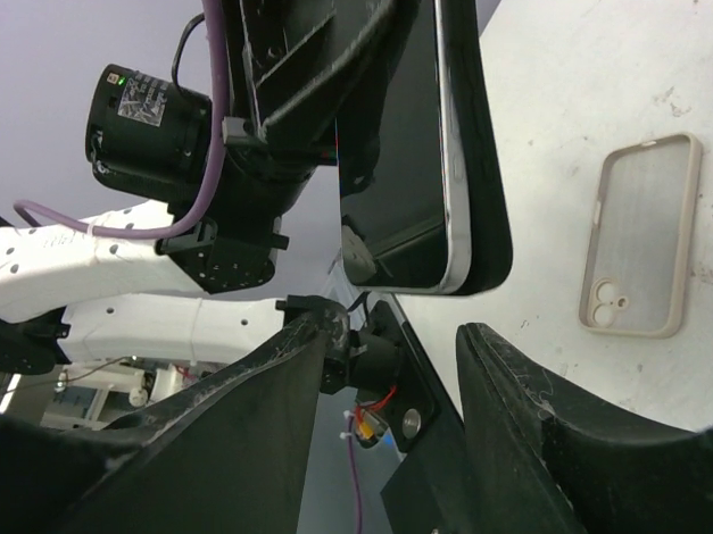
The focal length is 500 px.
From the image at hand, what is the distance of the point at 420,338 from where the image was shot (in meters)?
0.56

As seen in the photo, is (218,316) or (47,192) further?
(47,192)

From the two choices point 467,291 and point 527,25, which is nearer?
point 467,291

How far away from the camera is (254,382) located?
0.09 m

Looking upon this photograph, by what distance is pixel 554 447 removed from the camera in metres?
0.06

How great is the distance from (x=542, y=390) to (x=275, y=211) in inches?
9.92

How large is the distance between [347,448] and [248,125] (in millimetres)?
500

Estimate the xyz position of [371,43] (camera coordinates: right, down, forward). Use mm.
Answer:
(5, -69, 153)

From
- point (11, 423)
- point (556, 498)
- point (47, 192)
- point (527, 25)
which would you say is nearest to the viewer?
point (11, 423)

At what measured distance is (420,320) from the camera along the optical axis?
22.41 inches

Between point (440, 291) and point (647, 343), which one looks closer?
point (440, 291)

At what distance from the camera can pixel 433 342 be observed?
53.3 cm

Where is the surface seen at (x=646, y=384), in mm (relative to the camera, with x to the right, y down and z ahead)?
(193, 78, 311)

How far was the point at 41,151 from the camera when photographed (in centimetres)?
64.3

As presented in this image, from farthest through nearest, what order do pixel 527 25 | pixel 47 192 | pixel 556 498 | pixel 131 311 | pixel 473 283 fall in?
1. pixel 47 192
2. pixel 527 25
3. pixel 131 311
4. pixel 473 283
5. pixel 556 498

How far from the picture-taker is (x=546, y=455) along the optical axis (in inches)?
2.54

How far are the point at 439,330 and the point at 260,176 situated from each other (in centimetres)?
31.4

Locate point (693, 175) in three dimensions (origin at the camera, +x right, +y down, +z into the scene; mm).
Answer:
(232, -63, 320)

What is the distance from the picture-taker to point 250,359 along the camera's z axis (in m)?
0.11

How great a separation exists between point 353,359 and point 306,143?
0.36 m

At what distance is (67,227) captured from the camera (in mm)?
388

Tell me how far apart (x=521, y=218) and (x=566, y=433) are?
436 mm

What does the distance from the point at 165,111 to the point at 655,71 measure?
371mm
